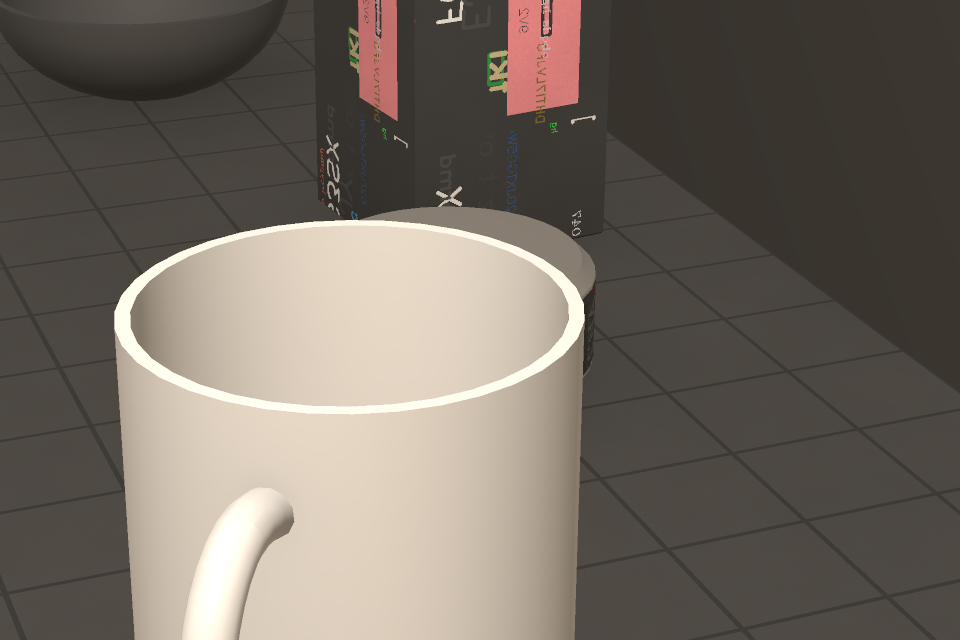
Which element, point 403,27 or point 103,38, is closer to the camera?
point 403,27

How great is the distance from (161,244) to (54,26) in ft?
0.44

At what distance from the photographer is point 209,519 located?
40.6 centimetres

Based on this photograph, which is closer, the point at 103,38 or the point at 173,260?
the point at 173,260

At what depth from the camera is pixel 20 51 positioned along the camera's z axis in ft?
2.81

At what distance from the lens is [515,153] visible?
2.369ft

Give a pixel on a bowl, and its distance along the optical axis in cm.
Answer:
(139,48), 83.1 cm

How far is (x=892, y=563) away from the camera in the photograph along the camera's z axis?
55.7 cm

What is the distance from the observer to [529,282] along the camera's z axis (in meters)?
0.45

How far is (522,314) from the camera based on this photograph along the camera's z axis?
458mm

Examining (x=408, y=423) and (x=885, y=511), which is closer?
(x=408, y=423)

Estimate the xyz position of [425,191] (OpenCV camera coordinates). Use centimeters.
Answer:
(-1.7, -4.1, 71.0)

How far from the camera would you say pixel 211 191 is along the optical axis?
2.575ft

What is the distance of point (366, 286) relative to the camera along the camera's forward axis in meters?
0.47

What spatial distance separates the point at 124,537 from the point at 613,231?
24.8cm

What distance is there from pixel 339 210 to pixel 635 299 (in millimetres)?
118

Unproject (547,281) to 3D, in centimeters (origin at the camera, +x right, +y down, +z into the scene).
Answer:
(1.4, -0.8, 44.7)

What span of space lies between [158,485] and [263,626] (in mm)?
33
